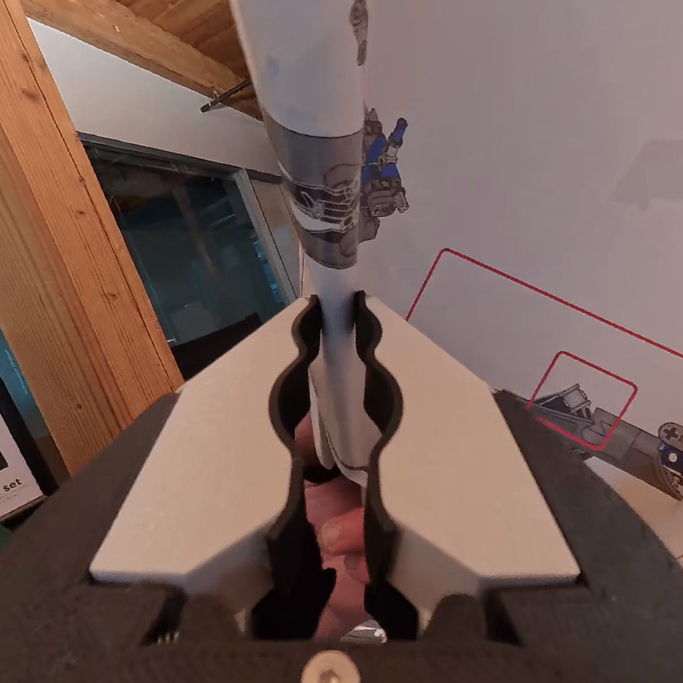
the surface at x=183, y=19 vs the surface at x=61, y=574 farther:
The surface at x=183, y=19.
the surface at x=41, y=287 distance from the surface at x=183, y=19:
157.0 inches.
depth to the surface at x=183, y=408:
3.5 inches.
depth to the surface at x=86, y=473:
3.0 inches.
the surface at x=183, y=228 depth:
146.6 inches.
farther item, the surface at x=41, y=287 vs the surface at x=223, y=217:
The surface at x=223, y=217.
estimated 3D distance, the surface at x=86, y=473 to the surface at x=183, y=228:
154.7 inches.
